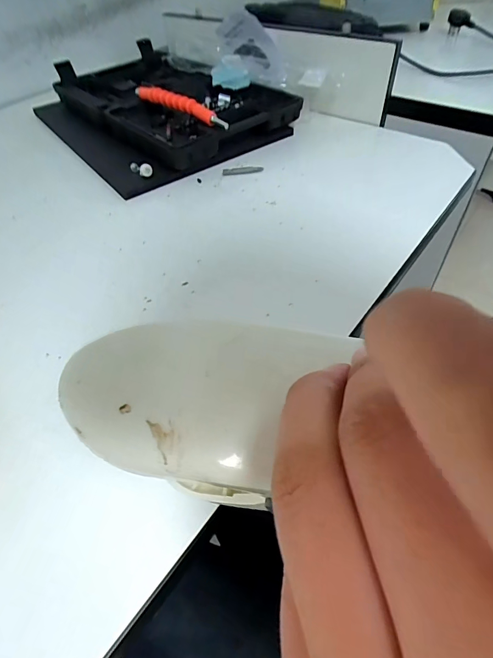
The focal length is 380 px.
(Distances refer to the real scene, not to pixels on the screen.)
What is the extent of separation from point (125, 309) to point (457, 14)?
838 millimetres

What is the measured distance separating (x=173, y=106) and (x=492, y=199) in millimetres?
1640

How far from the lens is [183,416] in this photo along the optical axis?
108 mm

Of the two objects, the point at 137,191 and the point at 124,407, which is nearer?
the point at 124,407

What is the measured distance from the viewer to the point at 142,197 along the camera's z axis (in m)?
0.423

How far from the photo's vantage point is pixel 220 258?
35.6cm

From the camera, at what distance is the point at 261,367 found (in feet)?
0.385

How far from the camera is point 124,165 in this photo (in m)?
0.456

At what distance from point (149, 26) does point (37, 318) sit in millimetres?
674

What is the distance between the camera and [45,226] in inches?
16.00

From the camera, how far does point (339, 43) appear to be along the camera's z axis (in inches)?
19.54

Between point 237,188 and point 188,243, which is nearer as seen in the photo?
point 188,243

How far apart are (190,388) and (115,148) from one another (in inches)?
19.43

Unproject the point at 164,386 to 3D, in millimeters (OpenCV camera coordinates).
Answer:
(-25, 17, 114)

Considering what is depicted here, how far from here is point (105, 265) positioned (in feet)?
1.139

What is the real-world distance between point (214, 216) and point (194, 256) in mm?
68

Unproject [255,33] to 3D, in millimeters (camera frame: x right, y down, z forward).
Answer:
(12, -431, 553)

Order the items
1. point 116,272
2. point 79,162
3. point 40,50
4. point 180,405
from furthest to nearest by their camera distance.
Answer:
point 40,50 > point 79,162 > point 116,272 > point 180,405

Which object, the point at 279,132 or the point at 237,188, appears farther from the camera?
the point at 279,132

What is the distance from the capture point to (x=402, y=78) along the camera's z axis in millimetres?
619

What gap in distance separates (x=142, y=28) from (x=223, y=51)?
0.825 feet

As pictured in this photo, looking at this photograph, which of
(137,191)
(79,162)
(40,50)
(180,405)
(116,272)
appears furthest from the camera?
(40,50)

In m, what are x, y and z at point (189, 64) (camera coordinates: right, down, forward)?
(-0.087, -0.403, 0.580)
